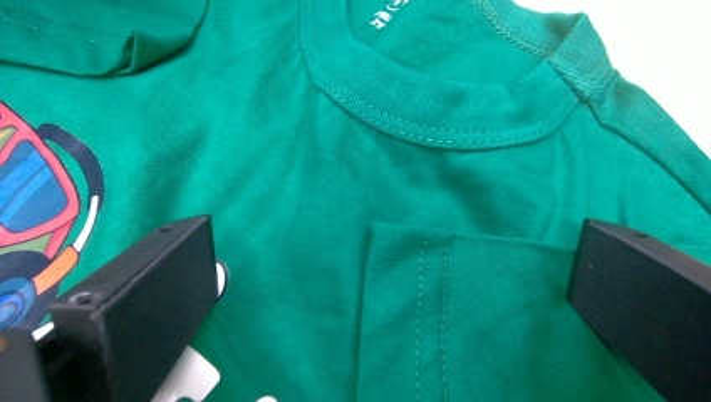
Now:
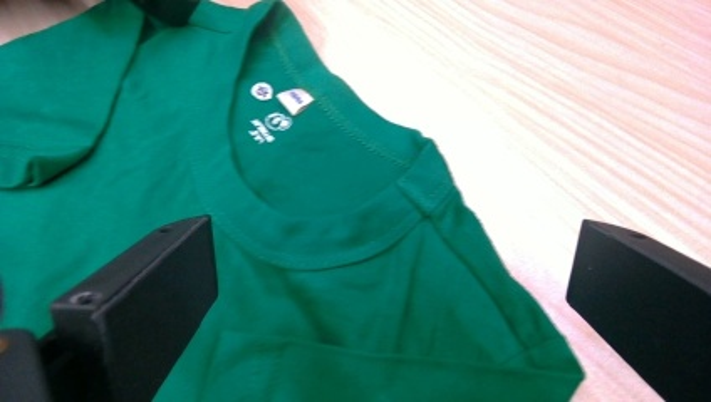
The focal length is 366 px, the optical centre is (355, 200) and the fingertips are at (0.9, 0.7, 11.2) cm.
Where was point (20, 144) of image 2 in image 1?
[108, 30]
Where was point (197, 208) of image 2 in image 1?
[319, 101]
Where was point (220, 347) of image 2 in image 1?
[375, 241]
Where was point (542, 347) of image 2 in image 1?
out of view
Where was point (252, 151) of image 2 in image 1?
[377, 39]
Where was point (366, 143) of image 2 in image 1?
[495, 23]
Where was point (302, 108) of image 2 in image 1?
out of view
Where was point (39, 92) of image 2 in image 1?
out of view
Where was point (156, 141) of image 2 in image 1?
[265, 29]
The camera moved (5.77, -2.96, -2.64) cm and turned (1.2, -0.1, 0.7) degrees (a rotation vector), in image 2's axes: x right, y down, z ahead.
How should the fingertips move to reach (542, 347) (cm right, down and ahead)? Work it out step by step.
In image 1: out of view, so can't triangulate
Depth ≈ 12.3 cm
Right of the camera = (x − centre x) × depth / focal length = (542 − 355) × 12.3 / 366 = 6.3 cm
Down from the camera = (y − centre y) × depth / focal length = (347 − 200) × 12.3 / 366 = 4.9 cm
Offset = (right, down, depth) − fingertips = (6.3, 4.9, 12.3) − (0.9, 0.7, 11.2) = (5.4, 4.2, 1.1) cm
Between the fingers? no
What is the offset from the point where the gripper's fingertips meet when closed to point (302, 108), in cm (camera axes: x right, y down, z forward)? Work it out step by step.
In image 1: out of view, so can't triangulate
Depth ≈ 17.2 cm
Right of the camera = (x − centre x) × depth / focal length = (302 − 355) × 17.2 / 366 = -2.5 cm
Down from the camera = (y − centre y) × depth / focal length = (108 − 200) × 17.2 / 366 = -4.3 cm
Offset = (right, down, depth) − fingertips = (-2.5, -4.3, 17.2) − (0.9, 0.7, 11.2) = (-3.4, -5.0, 6.0) cm
Between the fingers? no
